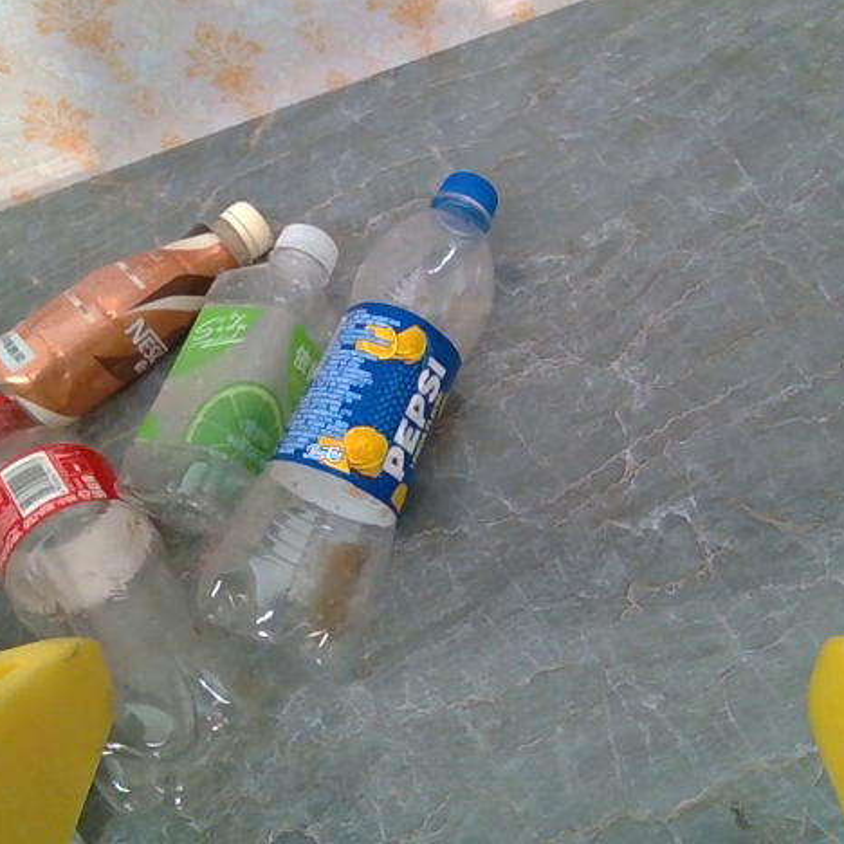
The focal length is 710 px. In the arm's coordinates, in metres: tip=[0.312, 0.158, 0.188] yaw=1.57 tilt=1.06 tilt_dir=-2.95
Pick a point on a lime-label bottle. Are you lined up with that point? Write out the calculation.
Lime-label bottle: pixel (233, 403)
Going straight down, the gripper lands at: (630, 782)
Offset right in the picture ≈ -0.144 m
Offset up in the picture ≈ 0.146 m
Picture right, in the arm's axes = (cos(yaw), sin(yaw)) = (cos(1.57), sin(1.57)) = (0.001, 1.000)
Picture up, in the arm's axes = (-sin(yaw), cos(yaw)) = (-1.000, 0.001)
Move = offset right · picture right + offset up · picture up = -0.144 · (0.001, 1.000) + 0.146 · (-1.000, 0.001) = (-0.146, -0.144) m
New position = tip + move = (0.312, 0.158) + (-0.146, -0.144) = (0.166, 0.014) m
Length of the move = √((-0.146)² + (-0.144)²) = 0.205 m
Lined up (within 0.02 m)? 0.205 ≥ 0.02, so no
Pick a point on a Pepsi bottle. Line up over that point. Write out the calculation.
Pepsi bottle: pixel (368, 421)
Going straight down, the gripper lands at: (630, 782)
Offset right in the picture ≈ -0.076 m
Offset up in the picture ≈ 0.122 m
Picture right, in the arm's axes = (cos(yaw), sin(yaw)) = (cos(1.57), sin(1.57)) = (0.001, 1.000)
Picture up, in the arm's axes = (-sin(yaw), cos(yaw)) = (-1.000, 0.001)
Move = offset right · picture right + offset up · picture up = -0.076 · (0.001, 1.000) + 0.122 · (-1.000, 0.001) = (-0.122, -0.076) m
New position = tip + move = (0.312, 0.158) + (-0.122, -0.076) = (0.190, 0.082) m
Length of the move = √((-0.122)² + (-0.076)²) = 0.144 m
Already lined up (within 0.02 m)? 0.144 ≥ 0.02, so no
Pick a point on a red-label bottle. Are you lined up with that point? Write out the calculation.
Red-label bottle: pixel (53, 520)
Going straight down, the gripper lands at: (630, 782)
Offset right in the picture ≈ -0.213 m
Offset up in the picture ≈ 0.096 m
Picture right, in the arm's axes = (cos(yaw), sin(yaw)) = (cos(1.57), sin(1.57)) = (0.001, 1.000)
Picture up, in the arm's axes = (-sin(yaw), cos(yaw)) = (-1.000, 0.001)
Move = offset right · picture right + offset up · picture up = -0.213 · (0.001, 1.000) + 0.096 · (-1.000, 0.001) = (-0.096, -0.213) m
New position = tip + move = (0.312, 0.158) + (-0.096, -0.213) = (0.216, -0.055) m
Length of the move = √((-0.096)² + (-0.213)²) = 0.234 m
Lined up (within 0.02 m)? 0.234 ≥ 0.02, so no
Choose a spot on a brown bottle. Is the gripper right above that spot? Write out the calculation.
Brown bottle: pixel (116, 321)
Going straight down, the gripper lands at: (630, 782)
Offset right in the picture ≈ -0.225 m
Offset up in the picture ≈ 0.210 m
Picture right, in the arm's axes = (cos(yaw), sin(yaw)) = (cos(1.57), sin(1.57)) = (0.001, 1.000)
Picture up, in the arm's axes = (-sin(yaw), cos(yaw)) = (-1.000, 0.001)
Move = offset right · picture right + offset up · picture up = -0.225 · (0.001, 1.000) + 0.210 · (-1.000, 0.001) = (-0.210, -0.225) m
New position = tip + move = (0.312, 0.158) + (-0.210, -0.225) = (0.102, -0.067) m
Length of the move = √((-0.210)² + (-0.225)²) = 0.308 m
Lined up (within 0.02 m)? 0.308 ≥ 0.02, so no
